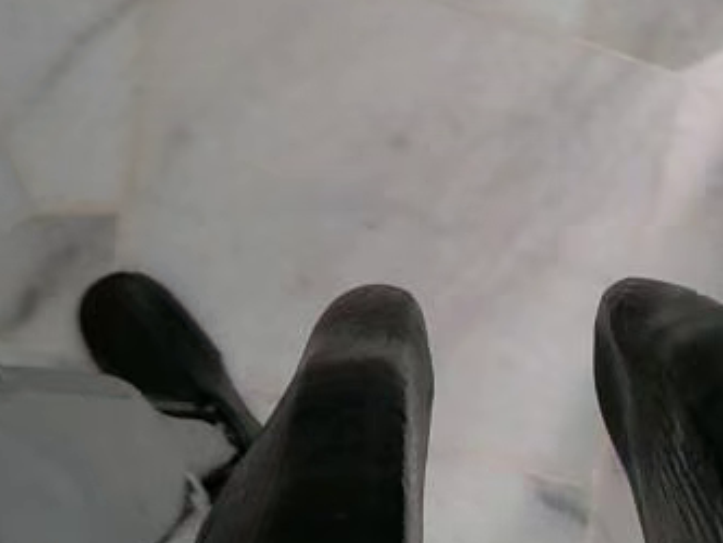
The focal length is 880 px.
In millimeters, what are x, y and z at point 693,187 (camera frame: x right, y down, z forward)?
(248, -62, 638)

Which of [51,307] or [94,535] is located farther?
[51,307]

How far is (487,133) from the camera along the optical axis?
63.6 cm

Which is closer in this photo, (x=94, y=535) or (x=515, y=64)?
(x=94, y=535)

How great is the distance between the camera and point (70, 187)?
63.4 centimetres

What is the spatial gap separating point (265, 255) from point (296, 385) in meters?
0.554

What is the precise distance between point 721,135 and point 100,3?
0.462 meters

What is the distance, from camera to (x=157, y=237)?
25.04 inches

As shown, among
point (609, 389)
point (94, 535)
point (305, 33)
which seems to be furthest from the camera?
point (305, 33)

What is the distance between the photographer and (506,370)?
2.103ft

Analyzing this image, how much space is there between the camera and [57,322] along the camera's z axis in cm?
63.8

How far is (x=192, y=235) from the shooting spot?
2.087 ft

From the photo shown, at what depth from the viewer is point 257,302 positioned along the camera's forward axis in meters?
0.638

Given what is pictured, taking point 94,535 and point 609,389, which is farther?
point 94,535

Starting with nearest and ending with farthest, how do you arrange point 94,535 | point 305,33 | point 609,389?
point 609,389, point 94,535, point 305,33

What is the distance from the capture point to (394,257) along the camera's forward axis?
2.093 ft

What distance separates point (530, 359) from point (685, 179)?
6.97 inches

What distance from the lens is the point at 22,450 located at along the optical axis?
0.966 feet

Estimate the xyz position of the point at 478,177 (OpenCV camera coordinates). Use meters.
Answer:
(0.086, -0.069, 0.636)

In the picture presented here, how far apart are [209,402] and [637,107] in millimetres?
374

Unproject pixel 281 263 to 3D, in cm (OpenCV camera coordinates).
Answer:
(-5.7, -0.5, 63.7)

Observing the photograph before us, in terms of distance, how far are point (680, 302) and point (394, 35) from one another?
1.873 feet

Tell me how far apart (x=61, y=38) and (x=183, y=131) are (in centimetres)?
10.7
